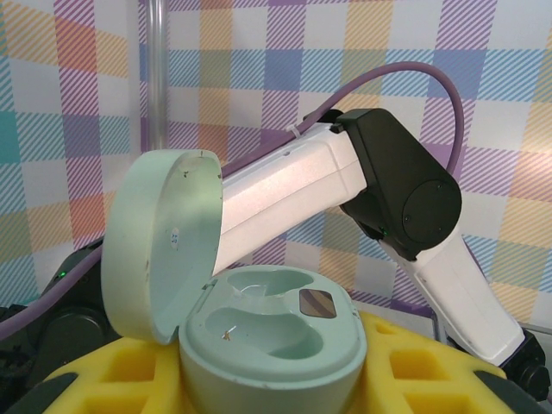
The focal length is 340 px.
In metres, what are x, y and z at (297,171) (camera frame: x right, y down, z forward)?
(0.018, -0.025, 0.232)

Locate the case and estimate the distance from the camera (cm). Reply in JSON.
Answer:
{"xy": [272, 332], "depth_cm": 6.9}

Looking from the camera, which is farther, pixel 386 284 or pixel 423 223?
pixel 386 284

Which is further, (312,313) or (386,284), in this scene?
(386,284)

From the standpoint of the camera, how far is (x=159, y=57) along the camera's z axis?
2.766 ft

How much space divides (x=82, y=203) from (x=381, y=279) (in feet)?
2.262

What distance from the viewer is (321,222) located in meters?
0.800

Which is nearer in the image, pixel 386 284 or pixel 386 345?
pixel 386 345

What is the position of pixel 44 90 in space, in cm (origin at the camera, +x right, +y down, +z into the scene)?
(-42.3, -22.0, 62.5)

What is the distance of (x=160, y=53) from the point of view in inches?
33.25

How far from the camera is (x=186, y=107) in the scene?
2.864 feet

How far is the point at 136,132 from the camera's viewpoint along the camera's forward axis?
2.824 ft

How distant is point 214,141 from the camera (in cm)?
86.3

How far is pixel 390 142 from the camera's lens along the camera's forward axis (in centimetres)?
23.0

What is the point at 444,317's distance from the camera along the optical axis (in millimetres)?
330

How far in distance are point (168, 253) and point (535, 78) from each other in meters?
0.760

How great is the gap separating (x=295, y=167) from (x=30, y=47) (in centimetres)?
62.6

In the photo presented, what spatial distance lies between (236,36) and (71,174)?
48.1 centimetres
